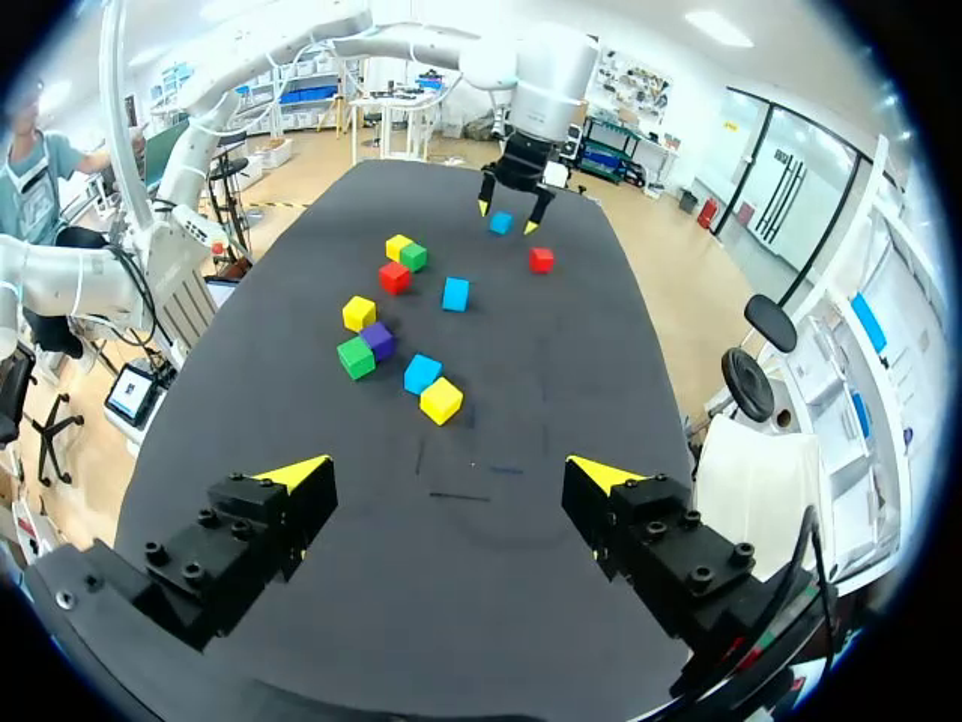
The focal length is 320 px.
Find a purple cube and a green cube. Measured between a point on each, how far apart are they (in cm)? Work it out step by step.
Purple cube: at (379, 339), depth ~ 34.1 cm
Green cube: at (355, 357), depth ~ 32.3 cm
Difference across the image ~ 3.0 cm
Depth difference = 34.1 - 32.3 = 1.8 cm
Total distance = sqrt(difference across the image**2 + depth difference**2) = sqrt(3.0**2 + 1.8**2) = 3.5 cm
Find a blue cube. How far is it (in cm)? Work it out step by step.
Pixel: (423, 372)
Edges: (412, 393), (430, 358)
Span in the image = sqrt((430 - 412)**2 + (393 - 358)**2) = 39 px
Real span ~ 4.1 cm
Depth = focal length * real span / span in the image = 320 * 4.1 / 39 = 33.6 cm
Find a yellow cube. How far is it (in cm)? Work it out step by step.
Pixel: (442, 399)
Edges: (427, 413), (454, 387)
Span in the image = sqrt((454 - 427)**2 + (413 - 387)**2) = 37 px
Real span ~ 3.7 cm
Depth = focal length * real span / span in the image = 320 * 3.7 / 37 = 32.0 cm
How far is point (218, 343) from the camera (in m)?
0.337
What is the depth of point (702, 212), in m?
3.121
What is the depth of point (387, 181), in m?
0.668
